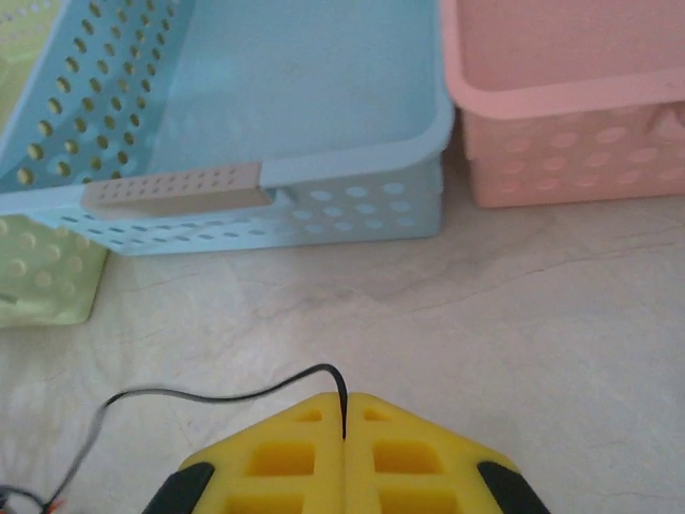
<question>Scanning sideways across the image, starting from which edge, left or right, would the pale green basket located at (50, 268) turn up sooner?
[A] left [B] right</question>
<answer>A</answer>
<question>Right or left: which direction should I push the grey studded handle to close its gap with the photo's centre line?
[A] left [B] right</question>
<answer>B</answer>
